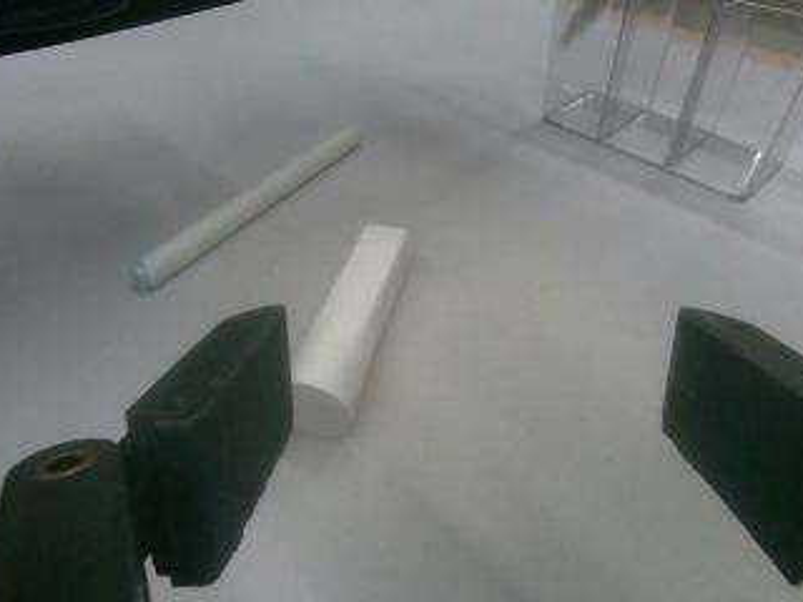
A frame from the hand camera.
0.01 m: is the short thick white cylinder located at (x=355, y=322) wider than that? Yes.
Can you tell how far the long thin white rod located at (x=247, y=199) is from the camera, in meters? About 0.256 m from the camera.
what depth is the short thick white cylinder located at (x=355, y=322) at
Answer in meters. Approximately 0.184 m.
